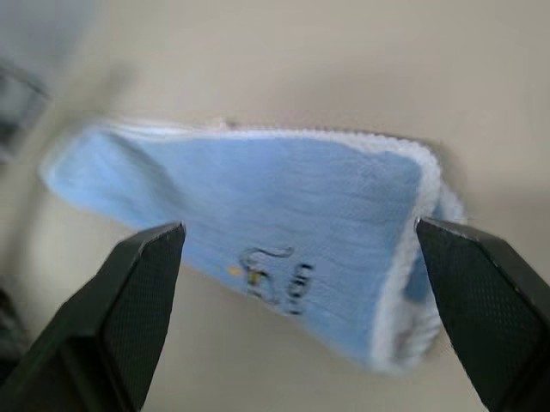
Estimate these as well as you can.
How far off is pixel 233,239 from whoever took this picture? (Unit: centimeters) 20.2
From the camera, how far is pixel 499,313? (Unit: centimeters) 6.6
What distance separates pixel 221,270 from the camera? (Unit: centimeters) 20.1
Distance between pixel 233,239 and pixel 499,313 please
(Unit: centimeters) 15.2
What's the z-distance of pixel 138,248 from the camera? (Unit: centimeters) 7.3
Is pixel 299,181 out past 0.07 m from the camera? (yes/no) Yes
